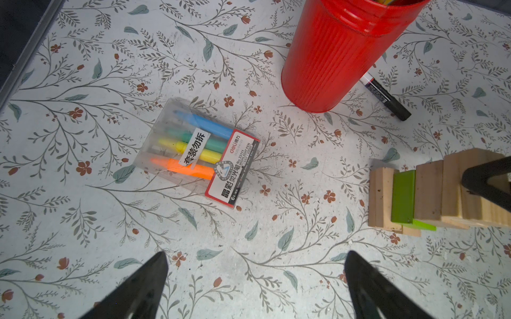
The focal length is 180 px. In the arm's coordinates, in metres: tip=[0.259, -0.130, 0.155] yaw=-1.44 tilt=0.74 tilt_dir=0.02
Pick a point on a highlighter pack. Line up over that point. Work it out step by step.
Highlighter pack: at (196, 151)
Spot straight below the gripper: (243, 233)
Error right in the picture ≈ -0.063 m
Error up in the picture ≈ 0.096 m
Picture right, in the arm's axes = (cos(yaw), sin(yaw)) = (cos(-1.44), sin(-1.44)) = (0.130, -0.991)
Picture up, in the arm's axes = (-sin(yaw), cos(yaw)) = (0.991, 0.130)
Move = error right * picture right + error up * picture up = -0.063 * (0.130, -0.991) + 0.096 * (0.991, 0.130) = (0.087, 0.075) m
Goal = tip + move = (0.259, -0.130) + (0.087, 0.075) = (0.346, -0.055) m
Length of the move = sqrt(0.087^2 + 0.075^2) = 0.115 m
Lined up before moving (within 0.02 m)? 0.115 >= 0.02, so no
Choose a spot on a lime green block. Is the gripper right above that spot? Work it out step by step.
Lime green block: at (403, 188)
Spot straight below the gripper: (243, 233)
Error right in the picture ≈ 0.194 m
Error up in the picture ≈ 0.049 m
Picture right, in the arm's axes = (cos(yaw), sin(yaw)) = (cos(-1.44), sin(-1.44)) = (0.130, -0.991)
Picture up, in the arm's axes = (-sin(yaw), cos(yaw)) = (0.991, 0.130)
Move = error right * picture right + error up * picture up = 0.194 * (0.130, -0.991) + 0.049 * (0.991, 0.130) = (0.074, -0.186) m
Goal = tip + move = (0.259, -0.130) + (0.074, -0.186) = (0.333, -0.316) m
Length of the move = sqrt(0.074^2 + (-0.186)^2) = 0.200 m
Lined up (within 0.02 m)? 0.200 >= 0.02, so no
